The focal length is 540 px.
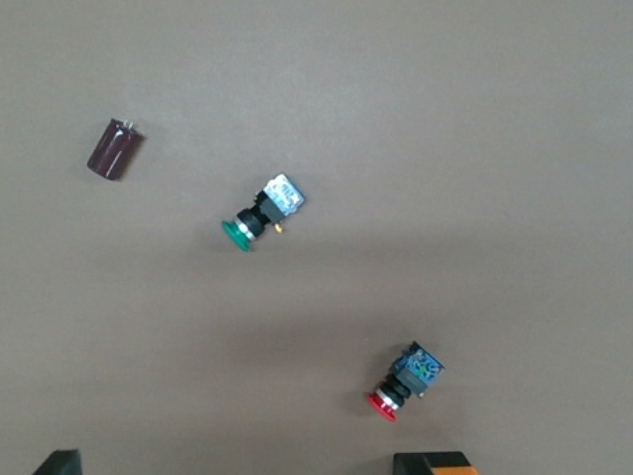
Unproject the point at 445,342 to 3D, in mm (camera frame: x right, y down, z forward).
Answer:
(132, 109, 557)

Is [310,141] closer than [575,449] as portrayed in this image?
Yes

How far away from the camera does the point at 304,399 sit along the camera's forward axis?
55.4cm

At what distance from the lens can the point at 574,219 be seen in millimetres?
550

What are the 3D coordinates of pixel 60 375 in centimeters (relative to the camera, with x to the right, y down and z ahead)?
(-26.8, 14.4, 53.3)

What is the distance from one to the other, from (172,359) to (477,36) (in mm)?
432

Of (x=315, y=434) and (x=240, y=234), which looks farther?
(x=315, y=434)

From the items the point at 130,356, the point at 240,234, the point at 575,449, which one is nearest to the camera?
the point at 240,234

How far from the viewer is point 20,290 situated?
0.520 meters

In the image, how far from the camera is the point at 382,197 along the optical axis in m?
0.534

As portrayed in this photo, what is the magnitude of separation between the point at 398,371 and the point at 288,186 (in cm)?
21.2

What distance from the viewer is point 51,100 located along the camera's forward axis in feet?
1.640

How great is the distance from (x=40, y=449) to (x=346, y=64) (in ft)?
1.665

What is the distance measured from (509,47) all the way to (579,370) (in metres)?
0.334

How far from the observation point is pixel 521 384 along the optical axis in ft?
1.863

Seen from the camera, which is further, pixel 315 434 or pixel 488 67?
pixel 315 434

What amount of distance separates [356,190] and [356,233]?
4.2 centimetres

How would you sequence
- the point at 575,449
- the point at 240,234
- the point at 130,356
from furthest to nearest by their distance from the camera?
1. the point at 575,449
2. the point at 130,356
3. the point at 240,234

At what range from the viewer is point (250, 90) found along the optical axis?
0.512 m

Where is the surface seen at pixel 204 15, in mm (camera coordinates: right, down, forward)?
(-105, -205, 501)

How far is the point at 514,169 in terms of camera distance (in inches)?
21.22

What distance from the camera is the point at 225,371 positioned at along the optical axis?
1.787 ft

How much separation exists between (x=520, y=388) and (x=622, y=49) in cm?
34.5
